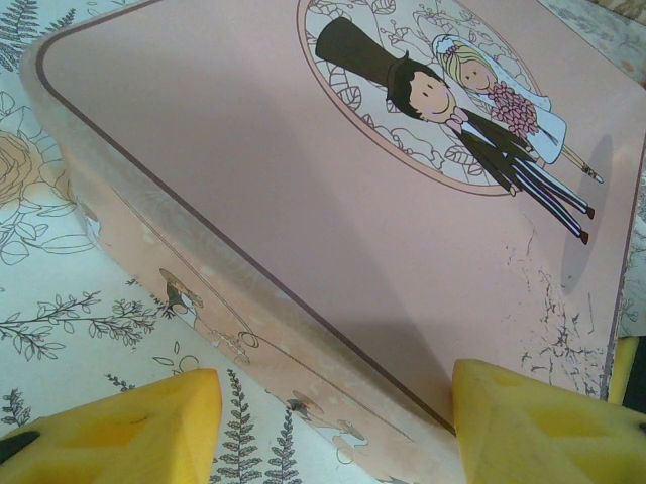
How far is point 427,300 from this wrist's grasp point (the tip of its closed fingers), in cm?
3.3

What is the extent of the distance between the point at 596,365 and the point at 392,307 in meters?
0.07

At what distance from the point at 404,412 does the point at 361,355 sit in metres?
0.02

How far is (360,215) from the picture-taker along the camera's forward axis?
4.27 inches

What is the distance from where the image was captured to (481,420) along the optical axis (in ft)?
0.24

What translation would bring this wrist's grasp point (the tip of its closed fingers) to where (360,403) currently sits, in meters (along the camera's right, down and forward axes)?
(0.007, 0.007, 0.007)

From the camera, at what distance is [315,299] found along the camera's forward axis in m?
0.09

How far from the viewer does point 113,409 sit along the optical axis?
0.07 metres

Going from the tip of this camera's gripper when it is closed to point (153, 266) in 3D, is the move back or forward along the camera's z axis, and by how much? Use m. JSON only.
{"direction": "forward", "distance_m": 0.026}

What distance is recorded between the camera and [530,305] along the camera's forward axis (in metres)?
0.12

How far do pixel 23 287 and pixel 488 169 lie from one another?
0.570ft

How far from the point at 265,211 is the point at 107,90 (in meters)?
0.05

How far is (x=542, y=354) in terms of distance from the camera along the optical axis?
110 mm

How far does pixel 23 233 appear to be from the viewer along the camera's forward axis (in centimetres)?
15.2

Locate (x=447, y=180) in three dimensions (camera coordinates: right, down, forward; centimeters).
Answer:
(3.9, -2.0, 12.5)

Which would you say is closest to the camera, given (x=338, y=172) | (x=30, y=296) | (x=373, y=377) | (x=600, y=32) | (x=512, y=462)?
(x=512, y=462)

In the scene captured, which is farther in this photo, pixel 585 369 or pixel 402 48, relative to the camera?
pixel 402 48

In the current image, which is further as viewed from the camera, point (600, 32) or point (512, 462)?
point (600, 32)

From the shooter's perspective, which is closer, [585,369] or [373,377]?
[373,377]

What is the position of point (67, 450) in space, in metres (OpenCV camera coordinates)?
(-0.040, 0.032, 0.060)

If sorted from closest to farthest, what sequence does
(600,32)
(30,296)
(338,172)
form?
(338,172) < (30,296) < (600,32)

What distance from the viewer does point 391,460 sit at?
0.407 ft

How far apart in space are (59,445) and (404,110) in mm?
125

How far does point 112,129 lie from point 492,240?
4.32 inches

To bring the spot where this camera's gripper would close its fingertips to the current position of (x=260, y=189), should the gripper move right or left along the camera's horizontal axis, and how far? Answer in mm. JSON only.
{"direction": "left", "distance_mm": 19}

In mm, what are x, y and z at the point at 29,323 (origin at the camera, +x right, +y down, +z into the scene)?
(-107, 29, 140)

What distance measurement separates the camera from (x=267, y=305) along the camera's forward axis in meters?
0.09
